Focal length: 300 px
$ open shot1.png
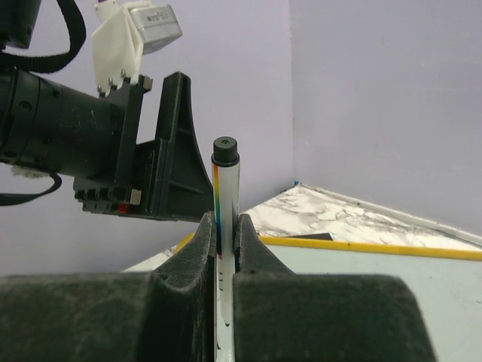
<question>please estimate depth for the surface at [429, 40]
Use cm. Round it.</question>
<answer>about 47 cm</answer>
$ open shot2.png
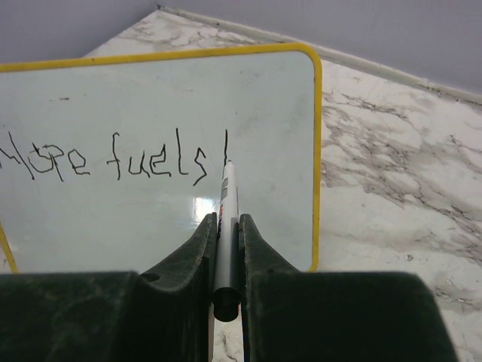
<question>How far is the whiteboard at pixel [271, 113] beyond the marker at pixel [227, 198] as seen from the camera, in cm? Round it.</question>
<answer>about 7 cm</answer>
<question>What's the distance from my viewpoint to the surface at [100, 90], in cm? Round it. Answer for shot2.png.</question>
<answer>about 23 cm</answer>
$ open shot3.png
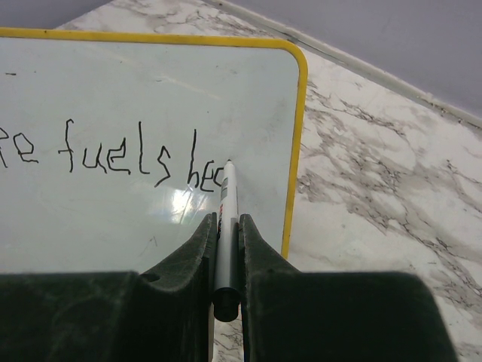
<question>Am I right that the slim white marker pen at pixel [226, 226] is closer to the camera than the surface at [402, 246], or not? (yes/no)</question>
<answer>yes</answer>
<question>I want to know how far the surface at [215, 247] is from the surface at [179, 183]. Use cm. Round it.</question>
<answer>about 12 cm</answer>
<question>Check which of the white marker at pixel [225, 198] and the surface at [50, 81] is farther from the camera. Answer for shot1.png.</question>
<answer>the surface at [50, 81]</answer>
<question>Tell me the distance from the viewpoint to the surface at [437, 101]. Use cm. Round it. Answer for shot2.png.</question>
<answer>about 45 cm</answer>
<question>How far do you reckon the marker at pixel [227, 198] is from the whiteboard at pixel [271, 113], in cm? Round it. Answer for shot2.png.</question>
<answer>about 10 cm</answer>
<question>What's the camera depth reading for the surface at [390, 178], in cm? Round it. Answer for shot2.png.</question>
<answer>about 37 cm</answer>
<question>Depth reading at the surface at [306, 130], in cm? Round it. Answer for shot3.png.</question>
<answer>about 40 cm</answer>
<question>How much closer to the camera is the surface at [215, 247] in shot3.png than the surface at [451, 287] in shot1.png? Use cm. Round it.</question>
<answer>6 cm</answer>
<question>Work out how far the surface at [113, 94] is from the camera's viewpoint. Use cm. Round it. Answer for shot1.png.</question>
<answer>about 21 cm</answer>
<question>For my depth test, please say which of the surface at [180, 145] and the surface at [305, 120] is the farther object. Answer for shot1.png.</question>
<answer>the surface at [305, 120]</answer>
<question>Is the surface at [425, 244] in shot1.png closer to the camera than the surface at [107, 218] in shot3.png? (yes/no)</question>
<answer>no</answer>
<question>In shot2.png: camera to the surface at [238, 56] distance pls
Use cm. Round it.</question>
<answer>about 22 cm</answer>
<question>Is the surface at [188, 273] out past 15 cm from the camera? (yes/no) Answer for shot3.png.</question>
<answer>no</answer>
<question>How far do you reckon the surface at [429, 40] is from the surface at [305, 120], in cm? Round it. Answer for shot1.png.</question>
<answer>about 29 cm</answer>
